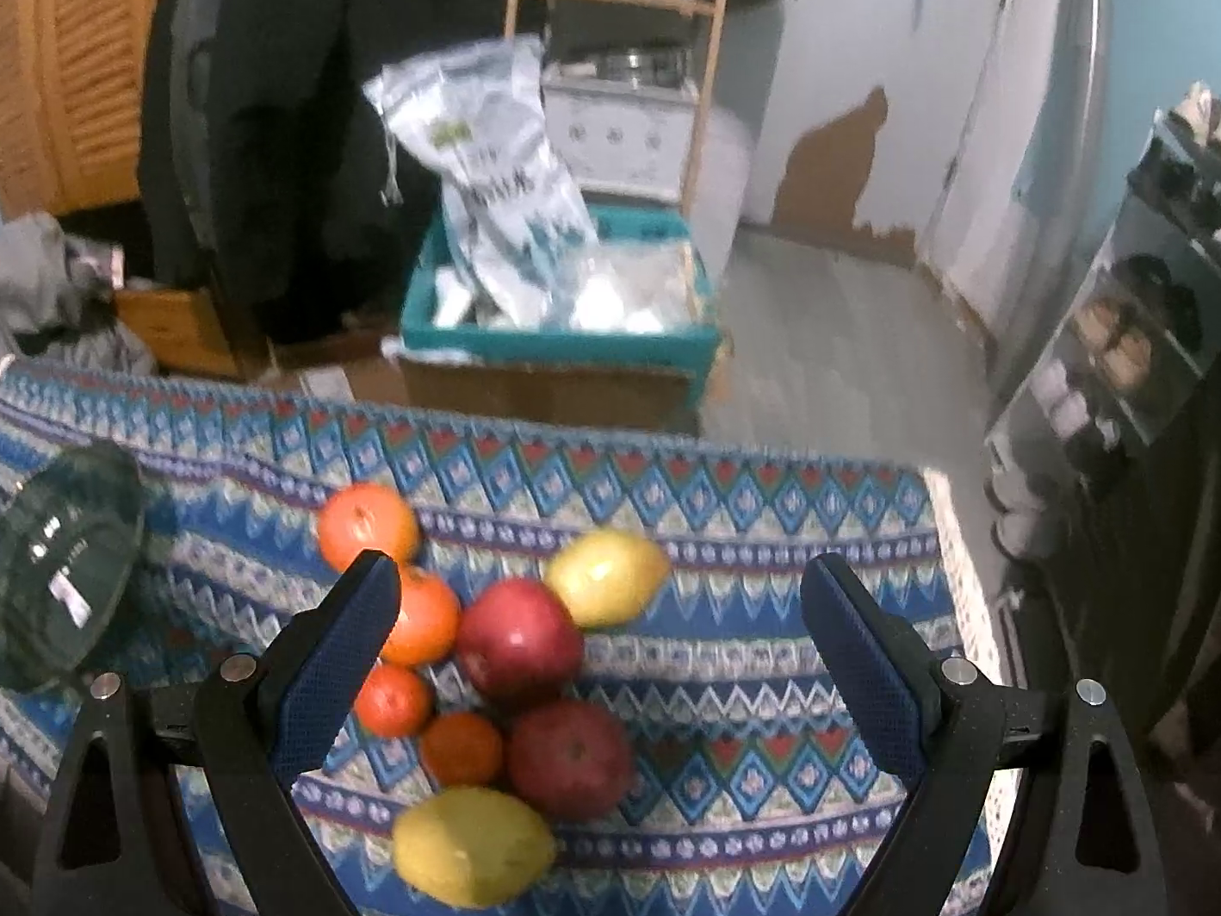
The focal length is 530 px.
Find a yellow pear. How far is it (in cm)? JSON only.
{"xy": [607, 575], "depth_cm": 29.3}
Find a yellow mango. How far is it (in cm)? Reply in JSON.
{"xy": [468, 847], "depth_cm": 17.5}
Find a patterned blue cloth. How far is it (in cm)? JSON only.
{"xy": [751, 824], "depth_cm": 23.8}
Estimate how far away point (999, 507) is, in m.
0.909
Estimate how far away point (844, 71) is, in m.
1.196
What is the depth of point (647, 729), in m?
0.284
